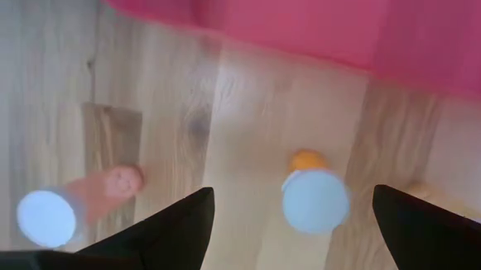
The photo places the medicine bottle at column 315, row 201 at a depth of 4 inches.
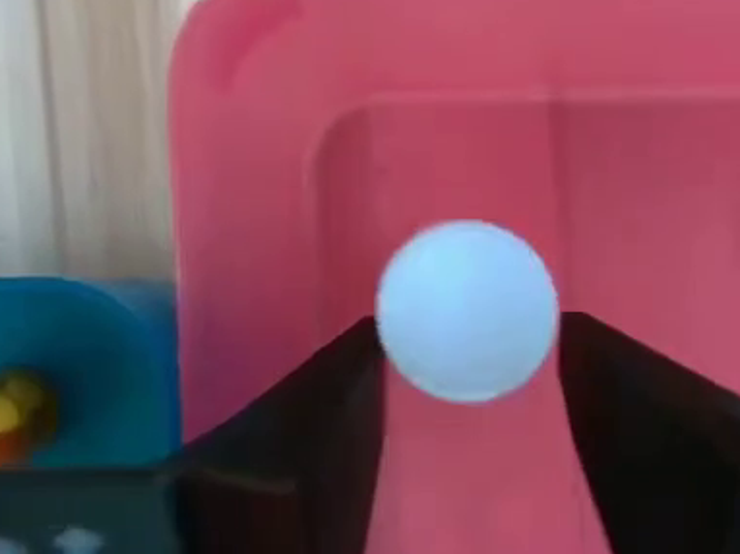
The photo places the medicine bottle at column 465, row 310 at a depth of 4 inches.
